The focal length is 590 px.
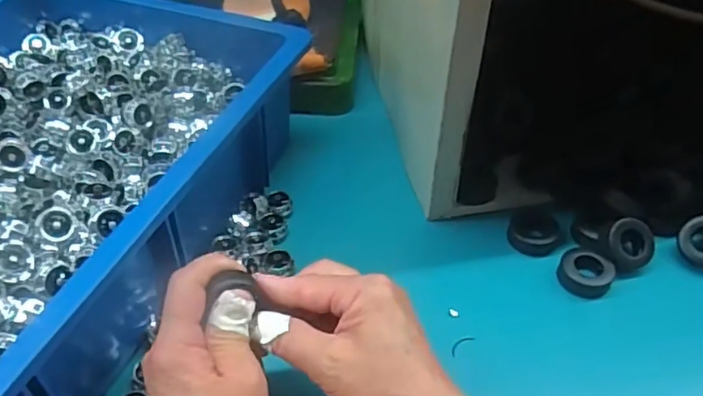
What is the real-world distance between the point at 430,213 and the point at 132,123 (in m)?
0.256

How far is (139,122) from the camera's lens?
0.475 metres

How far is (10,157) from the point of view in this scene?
423 mm

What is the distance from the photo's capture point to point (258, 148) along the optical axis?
482 millimetres

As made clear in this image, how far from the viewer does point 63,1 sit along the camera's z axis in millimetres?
587

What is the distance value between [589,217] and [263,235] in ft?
0.857

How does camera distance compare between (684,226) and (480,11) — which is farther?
(684,226)

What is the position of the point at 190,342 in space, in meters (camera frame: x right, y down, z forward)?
(-0.084, 0.075, 0.298)

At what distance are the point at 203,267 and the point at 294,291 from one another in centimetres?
5.3

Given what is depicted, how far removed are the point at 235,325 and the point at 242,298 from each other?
0.050 ft

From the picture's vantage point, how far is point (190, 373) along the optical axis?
0.283 m

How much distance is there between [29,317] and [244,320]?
4.43 inches

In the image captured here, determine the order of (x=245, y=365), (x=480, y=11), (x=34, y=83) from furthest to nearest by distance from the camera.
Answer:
1. (x=34, y=83)
2. (x=480, y=11)
3. (x=245, y=365)

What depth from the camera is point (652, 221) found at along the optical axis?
487 millimetres

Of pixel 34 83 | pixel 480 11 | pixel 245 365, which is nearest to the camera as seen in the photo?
pixel 245 365

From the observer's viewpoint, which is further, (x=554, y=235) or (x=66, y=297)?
(x=554, y=235)

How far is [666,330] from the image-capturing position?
0.426 metres

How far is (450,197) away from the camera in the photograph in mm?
486

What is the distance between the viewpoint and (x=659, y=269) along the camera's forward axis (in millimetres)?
461

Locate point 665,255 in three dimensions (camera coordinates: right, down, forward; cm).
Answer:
(23.7, 4.5, 47.0)

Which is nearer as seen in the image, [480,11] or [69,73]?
[480,11]

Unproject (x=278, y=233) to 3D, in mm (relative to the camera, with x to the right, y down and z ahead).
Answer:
(-60, 29, 477)

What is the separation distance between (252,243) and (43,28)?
33.9 cm
